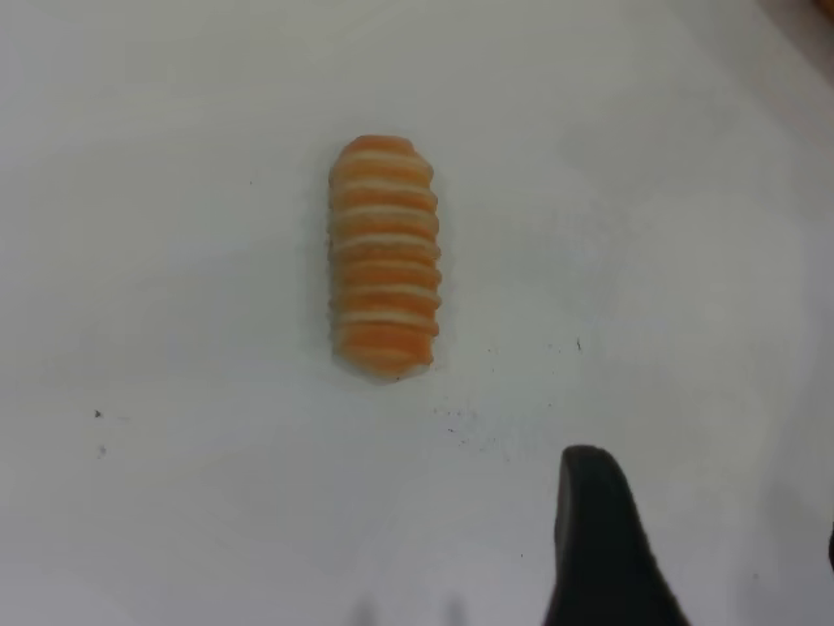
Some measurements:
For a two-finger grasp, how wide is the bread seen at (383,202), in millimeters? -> Somewhere near 57 mm.
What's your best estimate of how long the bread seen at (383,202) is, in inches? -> Estimated 5.3 in.
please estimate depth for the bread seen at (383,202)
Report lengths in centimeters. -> The camera is 42.2 cm from the bread seen at (383,202).
